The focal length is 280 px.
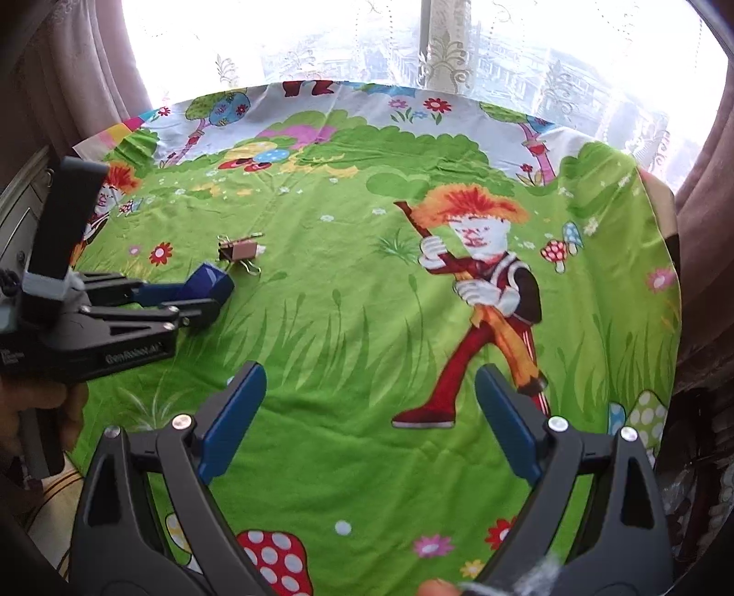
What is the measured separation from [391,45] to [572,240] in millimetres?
448

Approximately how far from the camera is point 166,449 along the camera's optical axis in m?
0.05

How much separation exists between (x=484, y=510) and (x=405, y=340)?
0.434 ft

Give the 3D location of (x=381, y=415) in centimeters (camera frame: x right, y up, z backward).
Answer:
(0.7, -8.2, -16.5)

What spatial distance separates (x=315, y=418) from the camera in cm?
16.3

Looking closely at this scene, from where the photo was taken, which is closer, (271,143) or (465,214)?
(465,214)

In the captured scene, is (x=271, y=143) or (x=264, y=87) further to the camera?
(x=264, y=87)

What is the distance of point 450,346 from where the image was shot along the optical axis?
190mm

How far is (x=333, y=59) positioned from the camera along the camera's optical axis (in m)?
0.39

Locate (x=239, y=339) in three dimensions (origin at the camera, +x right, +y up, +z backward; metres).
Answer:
(-0.099, -0.041, -0.194)

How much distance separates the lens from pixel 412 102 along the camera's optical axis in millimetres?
375

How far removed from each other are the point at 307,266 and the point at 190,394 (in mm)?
143

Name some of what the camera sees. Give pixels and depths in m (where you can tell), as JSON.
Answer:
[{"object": "pale dresser", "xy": [18, 215]}, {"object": "block", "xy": [211, 279], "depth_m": 0.197}, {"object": "clips", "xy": [241, 251], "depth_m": 0.222}]

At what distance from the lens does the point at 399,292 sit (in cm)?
21.7

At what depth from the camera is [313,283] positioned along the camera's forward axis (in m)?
0.22

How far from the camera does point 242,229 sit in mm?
264

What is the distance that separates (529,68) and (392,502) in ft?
1.89

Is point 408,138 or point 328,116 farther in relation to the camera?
point 328,116
